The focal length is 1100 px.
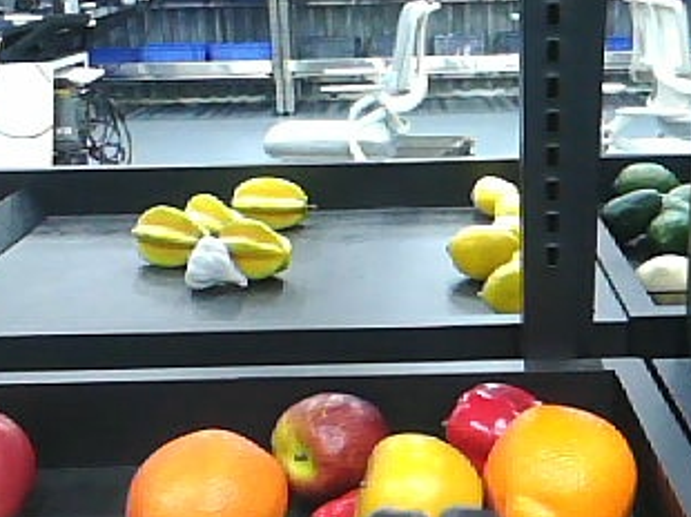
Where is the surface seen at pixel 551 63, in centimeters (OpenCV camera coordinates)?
(14.2, -13.5, 76.2)

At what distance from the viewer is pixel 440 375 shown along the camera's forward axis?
31.60 inches

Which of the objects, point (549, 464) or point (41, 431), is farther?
point (41, 431)

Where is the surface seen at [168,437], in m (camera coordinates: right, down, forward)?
(-0.132, 0.134, 0.826)

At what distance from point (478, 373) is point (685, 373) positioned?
0.15m

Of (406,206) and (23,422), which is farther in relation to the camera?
(406,206)

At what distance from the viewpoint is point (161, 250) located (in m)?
1.35

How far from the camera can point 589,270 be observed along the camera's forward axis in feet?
2.71

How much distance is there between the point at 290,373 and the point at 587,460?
0.25 metres

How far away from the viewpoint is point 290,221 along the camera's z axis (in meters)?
1.50

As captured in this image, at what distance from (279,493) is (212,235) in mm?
710

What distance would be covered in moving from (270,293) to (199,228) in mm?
170

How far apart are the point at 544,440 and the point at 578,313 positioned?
7.59 inches

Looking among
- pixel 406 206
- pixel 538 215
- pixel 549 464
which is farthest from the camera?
pixel 406 206

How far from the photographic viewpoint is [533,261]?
80.4 centimetres

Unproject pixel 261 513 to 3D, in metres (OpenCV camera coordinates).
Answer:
(-0.049, 0.151, 0.648)

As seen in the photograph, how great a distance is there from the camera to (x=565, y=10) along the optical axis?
0.75 m

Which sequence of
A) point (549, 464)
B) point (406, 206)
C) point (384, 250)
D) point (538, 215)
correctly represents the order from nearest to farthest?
point (549, 464)
point (538, 215)
point (384, 250)
point (406, 206)

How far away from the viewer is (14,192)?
1.63 meters

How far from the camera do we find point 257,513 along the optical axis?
64.6cm

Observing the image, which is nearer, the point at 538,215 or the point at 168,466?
the point at 168,466

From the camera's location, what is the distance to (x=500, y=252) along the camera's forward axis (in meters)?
1.21

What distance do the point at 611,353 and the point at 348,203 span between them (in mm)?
754
